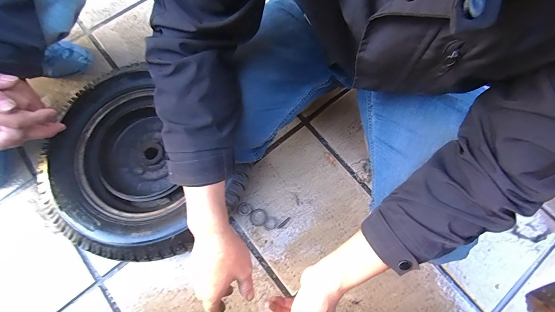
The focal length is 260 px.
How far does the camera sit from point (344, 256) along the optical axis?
34.8 cm

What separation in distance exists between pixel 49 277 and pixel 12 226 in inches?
6.86

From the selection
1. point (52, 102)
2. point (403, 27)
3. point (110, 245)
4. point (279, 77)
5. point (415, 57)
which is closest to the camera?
point (403, 27)

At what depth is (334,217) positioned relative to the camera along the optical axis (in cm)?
67.6

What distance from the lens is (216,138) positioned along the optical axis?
0.316m

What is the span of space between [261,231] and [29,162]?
648 millimetres

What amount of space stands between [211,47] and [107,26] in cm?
76.1

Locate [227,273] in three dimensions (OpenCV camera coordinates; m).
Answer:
(-0.062, 0.148, 0.326)

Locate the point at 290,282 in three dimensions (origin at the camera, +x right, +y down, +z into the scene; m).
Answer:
(0.032, 0.306, 0.630)

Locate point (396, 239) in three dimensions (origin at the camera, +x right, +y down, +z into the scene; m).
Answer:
(0.146, 0.103, 0.319)

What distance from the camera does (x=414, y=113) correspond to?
1.365 feet

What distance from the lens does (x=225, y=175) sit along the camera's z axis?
326 mm

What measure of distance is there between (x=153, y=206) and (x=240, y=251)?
360mm

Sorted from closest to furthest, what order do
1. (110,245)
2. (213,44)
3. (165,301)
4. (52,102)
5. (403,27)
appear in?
1. (403,27)
2. (213,44)
3. (110,245)
4. (165,301)
5. (52,102)

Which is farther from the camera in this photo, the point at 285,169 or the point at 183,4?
the point at 285,169

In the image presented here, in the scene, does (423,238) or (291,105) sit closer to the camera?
(423,238)

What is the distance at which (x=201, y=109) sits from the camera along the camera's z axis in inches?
11.83

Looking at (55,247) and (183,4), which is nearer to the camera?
(183,4)

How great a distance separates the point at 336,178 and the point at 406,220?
1.273ft

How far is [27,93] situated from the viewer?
0.380 metres

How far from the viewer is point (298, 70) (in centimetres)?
41.7

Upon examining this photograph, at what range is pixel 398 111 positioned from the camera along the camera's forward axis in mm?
431

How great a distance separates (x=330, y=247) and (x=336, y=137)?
0.298 m
